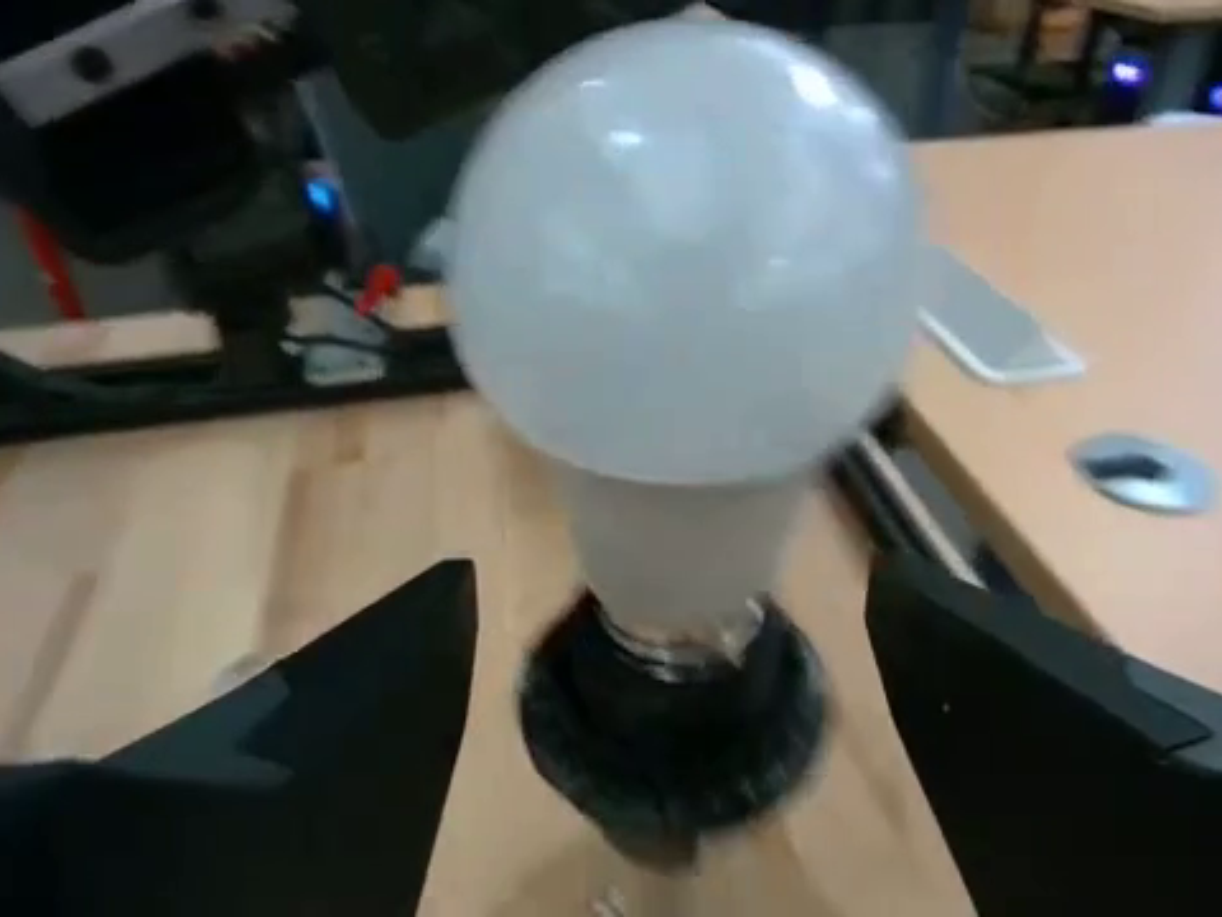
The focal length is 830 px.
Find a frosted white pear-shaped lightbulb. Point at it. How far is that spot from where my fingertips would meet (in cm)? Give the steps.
Where the fingertips would meet: pixel (701, 591), depth ≈ 10.9 cm
Frosted white pear-shaped lightbulb: pixel (683, 266), depth ≈ 8.0 cm
Forward = object depth - fingertip depth = 8.0 - 10.9 = -2.9 cm
Right of the fingertips ≈ -0.4 cm
Down from the fingertips ≈ -3.6 cm
Straight-line distance = sqrt(forward^2 + right^2 + down^2) = sqrt((-2.9)^2 + (-0.4)^2 + (-3.6)^2) = 4.6 cm
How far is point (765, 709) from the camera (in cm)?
12.9
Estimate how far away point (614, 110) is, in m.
0.083
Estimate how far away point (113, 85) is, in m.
0.140
